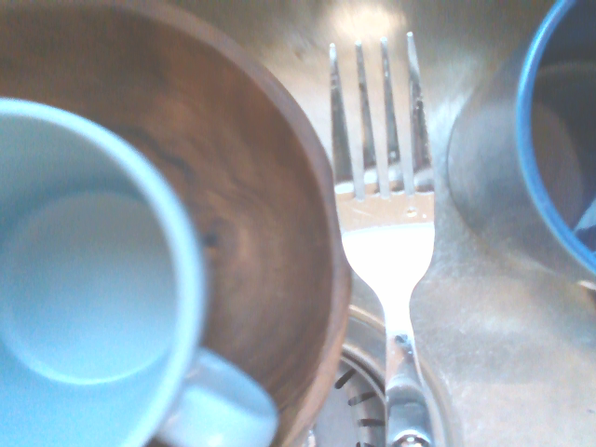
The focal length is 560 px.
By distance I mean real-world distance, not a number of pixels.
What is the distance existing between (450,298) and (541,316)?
3.6cm

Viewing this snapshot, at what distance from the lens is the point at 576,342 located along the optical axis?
229 millimetres

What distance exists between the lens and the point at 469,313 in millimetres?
232

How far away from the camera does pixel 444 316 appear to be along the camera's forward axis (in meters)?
0.232

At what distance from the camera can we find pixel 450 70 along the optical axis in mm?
241

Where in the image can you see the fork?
(382, 234)

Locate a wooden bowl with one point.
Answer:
(262, 186)

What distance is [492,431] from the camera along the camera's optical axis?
0.227 meters

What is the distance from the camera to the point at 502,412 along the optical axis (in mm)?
228

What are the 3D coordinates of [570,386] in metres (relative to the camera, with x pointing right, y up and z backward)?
(0.109, -0.064, -0.227)

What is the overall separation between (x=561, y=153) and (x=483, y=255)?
0.180 feet

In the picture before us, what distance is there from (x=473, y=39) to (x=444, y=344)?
129mm

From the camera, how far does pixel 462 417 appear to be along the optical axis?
229mm

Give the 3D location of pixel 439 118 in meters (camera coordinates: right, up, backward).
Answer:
(0.060, 0.045, -0.239)

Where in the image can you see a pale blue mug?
(85, 262)

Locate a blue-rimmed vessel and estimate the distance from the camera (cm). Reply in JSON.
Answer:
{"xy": [559, 140], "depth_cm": 23.8}

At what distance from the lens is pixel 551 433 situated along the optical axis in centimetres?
22.6

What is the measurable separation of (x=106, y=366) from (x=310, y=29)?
0.532 ft
